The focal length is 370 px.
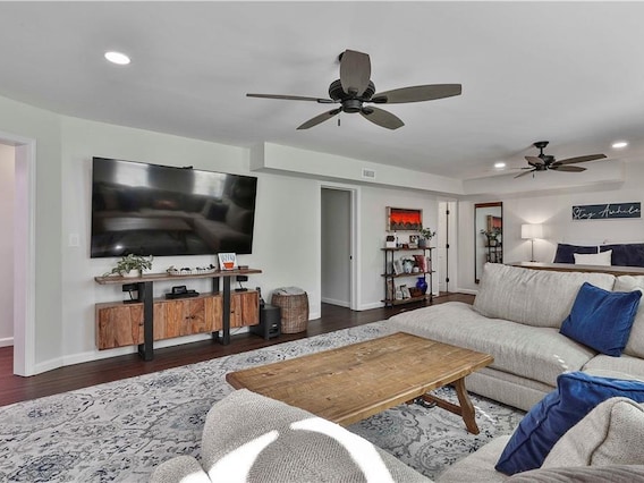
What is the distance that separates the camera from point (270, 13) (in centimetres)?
196

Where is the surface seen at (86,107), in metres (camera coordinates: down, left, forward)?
(-1.21, 2.11, 3.41)

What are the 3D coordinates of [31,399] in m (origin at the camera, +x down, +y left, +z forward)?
(1.20, 2.21, 2.90)

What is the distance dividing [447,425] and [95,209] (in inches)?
144

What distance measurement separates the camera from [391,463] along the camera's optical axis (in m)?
0.70

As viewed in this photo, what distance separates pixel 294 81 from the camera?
2.78m

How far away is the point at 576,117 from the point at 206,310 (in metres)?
4.32

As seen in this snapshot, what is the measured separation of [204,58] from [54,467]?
8.33 ft

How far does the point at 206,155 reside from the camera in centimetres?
461

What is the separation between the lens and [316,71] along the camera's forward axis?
2.63m

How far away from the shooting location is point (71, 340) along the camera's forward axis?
3.73 m

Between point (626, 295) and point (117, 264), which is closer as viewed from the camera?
point (626, 295)

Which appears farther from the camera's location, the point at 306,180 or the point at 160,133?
the point at 306,180

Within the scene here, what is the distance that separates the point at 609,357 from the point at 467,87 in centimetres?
215

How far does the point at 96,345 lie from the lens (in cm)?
373

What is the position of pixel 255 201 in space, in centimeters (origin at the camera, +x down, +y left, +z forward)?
(-52, 86, 488)

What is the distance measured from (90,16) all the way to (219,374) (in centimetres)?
277

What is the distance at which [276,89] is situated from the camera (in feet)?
9.66

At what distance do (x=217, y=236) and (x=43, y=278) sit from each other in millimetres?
1722

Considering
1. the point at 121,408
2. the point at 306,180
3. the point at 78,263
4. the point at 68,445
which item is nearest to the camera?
the point at 68,445

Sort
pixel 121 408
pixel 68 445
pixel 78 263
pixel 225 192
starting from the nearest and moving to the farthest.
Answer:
pixel 68 445
pixel 121 408
pixel 78 263
pixel 225 192

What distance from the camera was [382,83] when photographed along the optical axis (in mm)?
2843
